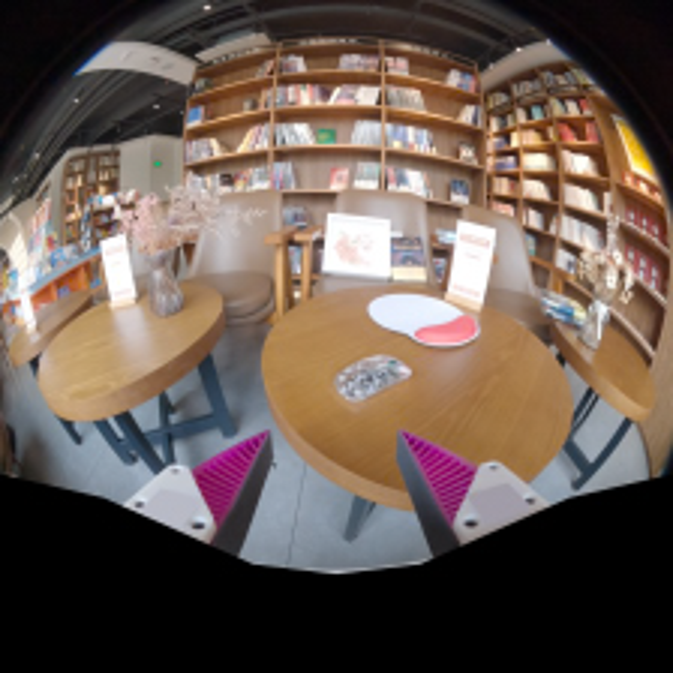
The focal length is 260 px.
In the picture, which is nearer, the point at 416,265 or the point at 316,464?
the point at 316,464

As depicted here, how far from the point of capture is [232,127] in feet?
5.543

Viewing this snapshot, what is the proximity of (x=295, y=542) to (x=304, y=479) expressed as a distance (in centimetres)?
22.8

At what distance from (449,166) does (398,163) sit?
0.493m

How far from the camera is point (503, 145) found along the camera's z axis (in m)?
2.357

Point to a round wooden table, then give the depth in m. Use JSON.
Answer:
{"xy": [331, 407], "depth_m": 0.328}

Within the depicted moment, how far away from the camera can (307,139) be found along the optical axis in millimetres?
1651

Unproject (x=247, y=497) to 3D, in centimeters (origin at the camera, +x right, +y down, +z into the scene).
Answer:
(-4.0, 7.3, 9.7)

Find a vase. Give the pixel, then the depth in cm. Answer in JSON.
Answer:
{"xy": [166, 292], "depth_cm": 51.5}

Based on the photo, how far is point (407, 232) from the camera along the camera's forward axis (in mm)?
1166

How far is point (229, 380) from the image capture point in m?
1.187

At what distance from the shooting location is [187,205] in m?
0.437

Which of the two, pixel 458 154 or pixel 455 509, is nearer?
pixel 455 509

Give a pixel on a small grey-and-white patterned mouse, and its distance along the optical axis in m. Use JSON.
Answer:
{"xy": [374, 377], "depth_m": 0.359}

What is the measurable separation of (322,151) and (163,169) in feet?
18.644

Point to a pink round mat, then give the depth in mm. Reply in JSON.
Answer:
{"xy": [449, 331], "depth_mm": 476}

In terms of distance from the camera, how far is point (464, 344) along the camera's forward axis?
47.1 centimetres

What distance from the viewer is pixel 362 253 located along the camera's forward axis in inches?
44.34

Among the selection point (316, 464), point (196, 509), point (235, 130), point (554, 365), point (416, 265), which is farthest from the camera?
point (235, 130)

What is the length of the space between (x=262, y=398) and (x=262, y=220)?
33.16 inches

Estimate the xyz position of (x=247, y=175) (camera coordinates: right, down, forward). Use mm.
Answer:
(-764, -1372, 1863)

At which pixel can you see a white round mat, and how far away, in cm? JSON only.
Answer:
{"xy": [398, 310], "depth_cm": 59.0}

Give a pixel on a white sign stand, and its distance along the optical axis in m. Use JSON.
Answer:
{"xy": [470, 265], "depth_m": 0.600}
